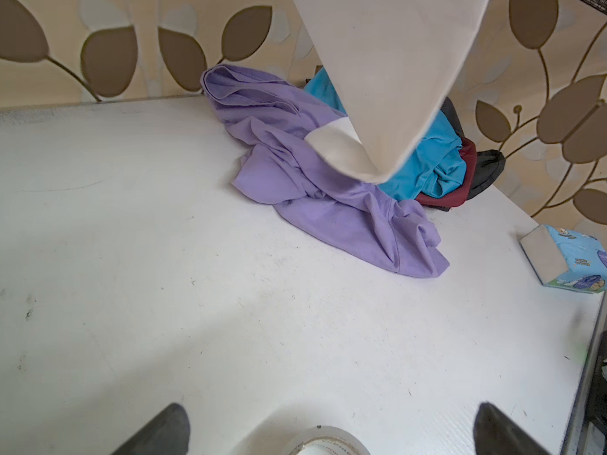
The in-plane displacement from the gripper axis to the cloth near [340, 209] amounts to 0.017 m to the right and 0.053 m down.
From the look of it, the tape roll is 0.224 m from the camera.
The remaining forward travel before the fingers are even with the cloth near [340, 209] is 0.359 m.
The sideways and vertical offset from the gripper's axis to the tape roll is 0.001 m to the left and 0.132 m down.
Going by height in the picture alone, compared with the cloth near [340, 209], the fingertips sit lower.
